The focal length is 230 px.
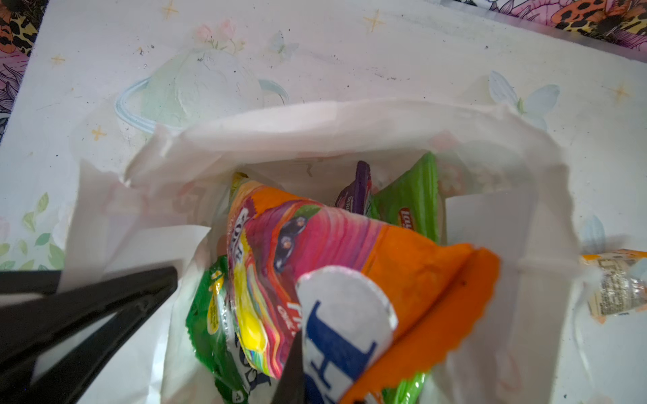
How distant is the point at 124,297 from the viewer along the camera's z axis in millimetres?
89

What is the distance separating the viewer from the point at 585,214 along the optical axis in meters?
0.330

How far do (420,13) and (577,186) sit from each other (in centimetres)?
33.7

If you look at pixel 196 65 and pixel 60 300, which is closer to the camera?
pixel 60 300

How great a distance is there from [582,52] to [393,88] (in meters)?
0.283

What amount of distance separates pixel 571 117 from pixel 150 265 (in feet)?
1.745

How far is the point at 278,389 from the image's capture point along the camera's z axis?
0.207 feet

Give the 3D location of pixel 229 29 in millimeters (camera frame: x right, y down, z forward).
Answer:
(-138, -275, 361)

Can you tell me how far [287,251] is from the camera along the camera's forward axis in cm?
8.6

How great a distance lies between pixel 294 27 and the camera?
14.08 inches

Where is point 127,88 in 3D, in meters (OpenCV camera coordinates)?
(-0.303, -0.188, 0.363)

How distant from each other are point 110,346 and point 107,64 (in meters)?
0.464

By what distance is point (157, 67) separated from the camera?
0.363 meters

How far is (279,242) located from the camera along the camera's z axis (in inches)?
3.57

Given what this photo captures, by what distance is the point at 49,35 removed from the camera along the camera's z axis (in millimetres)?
372

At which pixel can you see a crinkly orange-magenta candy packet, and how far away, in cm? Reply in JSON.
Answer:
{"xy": [315, 237], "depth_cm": 8.1}

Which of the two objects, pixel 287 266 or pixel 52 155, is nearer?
pixel 287 266

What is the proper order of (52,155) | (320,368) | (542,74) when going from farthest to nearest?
(52,155), (542,74), (320,368)
